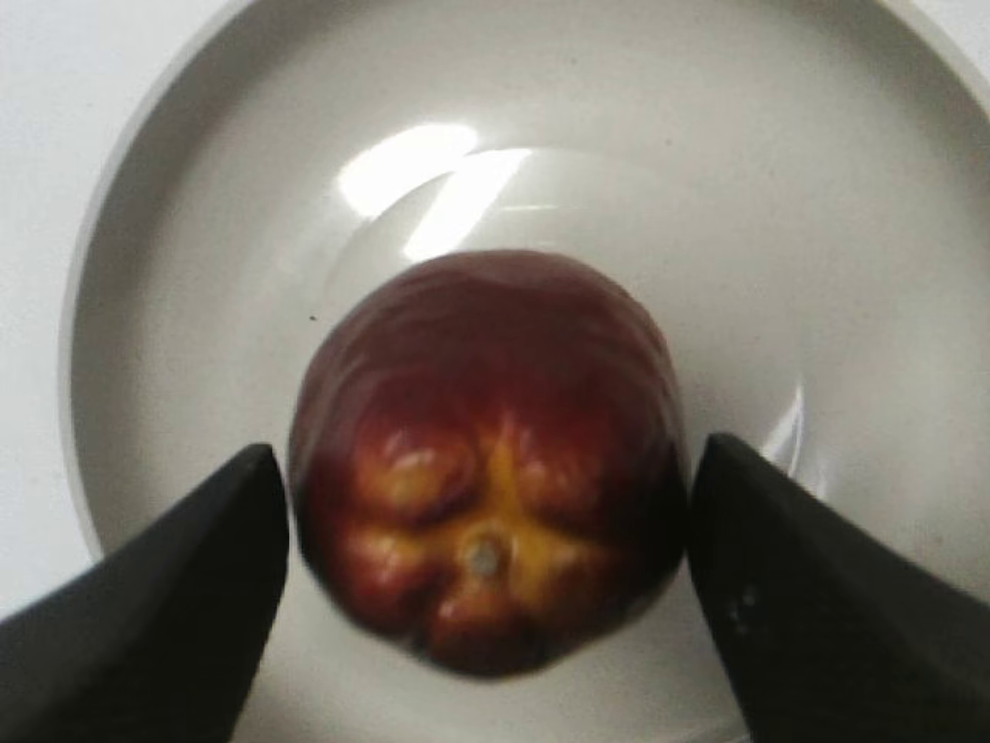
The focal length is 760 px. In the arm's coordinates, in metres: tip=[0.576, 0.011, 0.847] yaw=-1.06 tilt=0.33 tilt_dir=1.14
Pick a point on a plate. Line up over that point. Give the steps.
Plate: pixel (768, 163)
Going straight down, the gripper lands at: (491, 502)
Gap right in the picture ~ 0.050 m
Gap up in the picture ~ 0.056 m
Picture right, in the arm's axes = (cos(yaw), sin(yaw)) = (cos(-1.06), sin(-1.06)) = (0.489, -0.872)
Picture up, in the arm's axes = (-sin(yaw), cos(yaw)) = (0.872, 0.489)
Move = gap right * picture right + gap up * picture up = 0.050 * (0.489, -0.872) + 0.056 * (0.872, 0.489) = (0.073, -0.016) m
Goal = tip + move = (0.576, 0.011) + (0.073, -0.016) = (0.649, -0.005) m
Distance to move = sqrt(0.073**2 + (-0.016)**2) = 0.075 m
Already lined up (within 0.02 m)? 0.075 >= 0.02, so no
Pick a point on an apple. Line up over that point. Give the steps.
Apple: pixel (486, 449)
Going straight down, the gripper lands at: (491, 502)
Gap right in the picture ~ 0.004 m
Gap up in the picture ~ 0.015 m
Picture right, in the arm's axes = (cos(yaw), sin(yaw)) = (cos(-1.06), sin(-1.06)) = (0.489, -0.872)
Picture up, in the arm's axes = (-sin(yaw), cos(yaw)) = (0.872, 0.489)
Move = gap right * picture right + gap up * picture up = 0.004 * (0.489, -0.872) + 0.015 * (0.872, 0.489) = (0.015, 0.004) m
Goal = tip + move = (0.576, 0.011) + (0.015, 0.004) = (0.591, 0.015) m
Distance to move = sqrt(0.015**2 + 0.004**2) = 0.016 m
Already lined up (within 0.02 m)? 0.016 < 0.02, so yes
